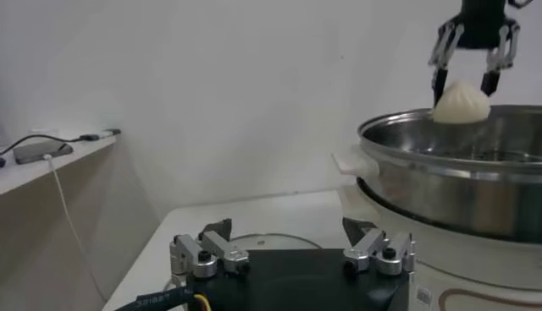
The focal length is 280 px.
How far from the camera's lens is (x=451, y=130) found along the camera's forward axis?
1.543ft

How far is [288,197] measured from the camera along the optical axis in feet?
2.34

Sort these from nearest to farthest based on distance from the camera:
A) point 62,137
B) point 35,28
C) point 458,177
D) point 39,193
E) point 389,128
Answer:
point 458,177
point 389,128
point 35,28
point 62,137
point 39,193

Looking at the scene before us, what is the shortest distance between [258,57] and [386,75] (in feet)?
0.98

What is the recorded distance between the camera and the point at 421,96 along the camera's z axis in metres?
0.66

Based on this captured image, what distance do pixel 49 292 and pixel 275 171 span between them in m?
0.78

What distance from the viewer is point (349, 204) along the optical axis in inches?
14.50

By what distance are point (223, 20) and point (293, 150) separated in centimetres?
33.7

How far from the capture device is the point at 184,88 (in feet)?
2.15

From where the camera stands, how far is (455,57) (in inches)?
25.00

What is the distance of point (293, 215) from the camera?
624 mm

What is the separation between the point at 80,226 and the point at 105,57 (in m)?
0.47

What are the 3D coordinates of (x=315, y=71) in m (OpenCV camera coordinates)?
(0.103, -0.206, 0.646)

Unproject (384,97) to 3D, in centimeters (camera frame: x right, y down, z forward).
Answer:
(26.9, -14.9, 66.4)

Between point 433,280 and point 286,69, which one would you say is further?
point 286,69

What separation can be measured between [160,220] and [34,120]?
0.39 m

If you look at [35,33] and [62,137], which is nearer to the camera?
[35,33]

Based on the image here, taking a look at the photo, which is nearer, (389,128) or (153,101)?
(389,128)

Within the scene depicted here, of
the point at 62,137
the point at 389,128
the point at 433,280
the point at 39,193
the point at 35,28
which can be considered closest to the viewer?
the point at 433,280

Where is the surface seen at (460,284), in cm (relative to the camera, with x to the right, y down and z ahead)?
(19.3, 12.7, 28.2)

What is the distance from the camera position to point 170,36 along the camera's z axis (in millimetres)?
622

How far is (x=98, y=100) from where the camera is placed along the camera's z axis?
664 mm

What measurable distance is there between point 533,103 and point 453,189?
0.64 m
